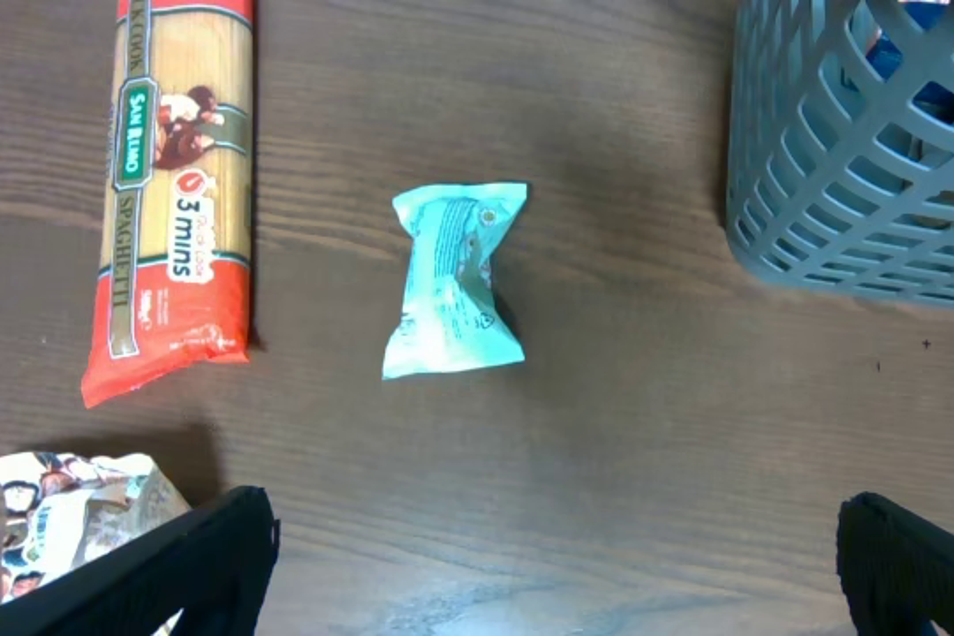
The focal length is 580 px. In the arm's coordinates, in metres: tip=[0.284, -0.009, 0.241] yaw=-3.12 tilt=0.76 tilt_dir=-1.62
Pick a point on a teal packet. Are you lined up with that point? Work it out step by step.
Teal packet: at (454, 336)
Going straight down, the gripper lands at: (529, 503)
Error right in the picture ≈ -0.044 m
Error up in the picture ≈ 0.089 m
Picture right, in the arm's axes = (cos(yaw), sin(yaw)) = (cos(-3.12), sin(-3.12)) = (-1.000, -0.022)
Picture up, in the arm's axes = (-sin(yaw), cos(yaw)) = (0.022, -1.000)
Move = error right × picture right + error up × picture up = -0.044 × (-1.000, -0.022) + 0.089 × (0.022, -1.000) = (0.046, -0.088) m
New position = tip + move = (0.284, -0.009) + (0.046, -0.088) = (0.330, -0.097) m
Length of the move = √(0.046² + (-0.088)²) = 0.099 m
Lined up (within 0.02 m)? 0.099 ≥ 0.02, so no
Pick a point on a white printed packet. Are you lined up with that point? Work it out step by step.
White printed packet: at (85, 504)
Going straight down, the gripper lands at: (529, 503)
Error right in the picture ≈ -0.227 m
Error up in the picture ≈ -0.002 m
Picture right, in the arm's axes = (cos(yaw), sin(yaw)) = (cos(-3.12), sin(-3.12)) = (-1.000, -0.022)
Picture up, in the arm's axes = (-sin(yaw), cos(yaw)) = (0.022, -1.000)
Move = error right × picture right + error up × picture up = -0.227 × (-1.000, -0.022) + (-0.002) × (0.022, -1.000) = (0.227, 0.007) m
New position = tip + move = (0.284, -0.009) + (0.227, 0.007) = (0.511, -0.002) m
Length of the move = √(0.227² + 0.007²) = 0.227 m
Lined up (within 0.02 m)? 0.227 ≥ 0.02, so no
